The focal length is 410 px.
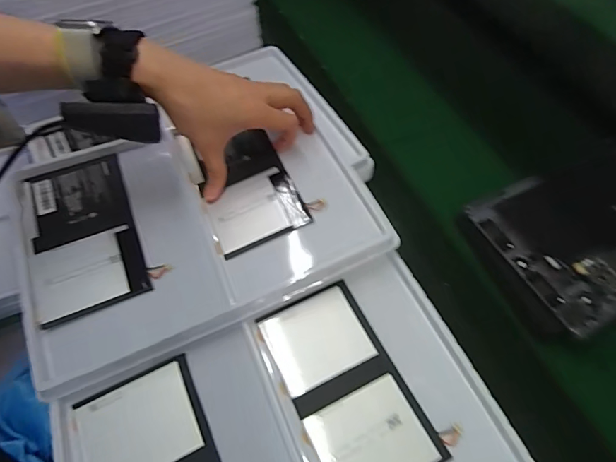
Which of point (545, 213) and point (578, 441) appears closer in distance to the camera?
point (578, 441)

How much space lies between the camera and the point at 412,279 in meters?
0.384

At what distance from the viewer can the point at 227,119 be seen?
38.8 cm

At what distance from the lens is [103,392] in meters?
0.352

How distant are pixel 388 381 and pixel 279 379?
0.092 metres

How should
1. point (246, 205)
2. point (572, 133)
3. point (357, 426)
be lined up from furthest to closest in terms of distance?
1. point (572, 133)
2. point (246, 205)
3. point (357, 426)

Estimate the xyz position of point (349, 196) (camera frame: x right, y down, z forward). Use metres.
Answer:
(0.042, -0.035, 0.415)

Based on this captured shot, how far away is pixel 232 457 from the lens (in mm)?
323

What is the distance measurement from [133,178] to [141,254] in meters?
0.097

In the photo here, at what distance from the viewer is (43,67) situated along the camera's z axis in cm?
33.7

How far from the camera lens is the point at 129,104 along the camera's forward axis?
34.3 centimetres

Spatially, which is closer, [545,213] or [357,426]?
[357,426]

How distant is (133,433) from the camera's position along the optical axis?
336 mm

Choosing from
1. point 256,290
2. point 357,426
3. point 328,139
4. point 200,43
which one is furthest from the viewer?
point 200,43

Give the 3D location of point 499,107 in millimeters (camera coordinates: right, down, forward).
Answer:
(325, -209, 679)

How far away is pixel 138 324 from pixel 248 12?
424 mm

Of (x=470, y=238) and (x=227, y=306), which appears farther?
(x=470, y=238)

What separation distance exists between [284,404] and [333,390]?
0.136 feet

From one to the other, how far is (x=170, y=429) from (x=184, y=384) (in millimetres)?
35

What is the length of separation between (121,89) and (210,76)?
7.6 cm

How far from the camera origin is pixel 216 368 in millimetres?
362

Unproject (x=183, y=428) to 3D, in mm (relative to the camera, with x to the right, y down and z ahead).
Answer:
(-98, 156, 336)

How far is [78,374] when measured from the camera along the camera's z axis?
340 millimetres
